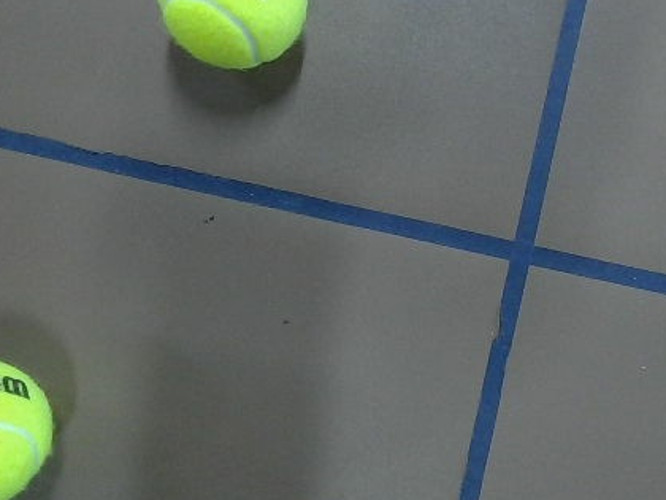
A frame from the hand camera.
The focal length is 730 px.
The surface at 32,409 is four centimetres above the work surface.
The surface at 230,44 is five centimetres above the work surface.
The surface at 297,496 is zero centimetres above the work surface.
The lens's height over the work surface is thirty-seven centimetres.
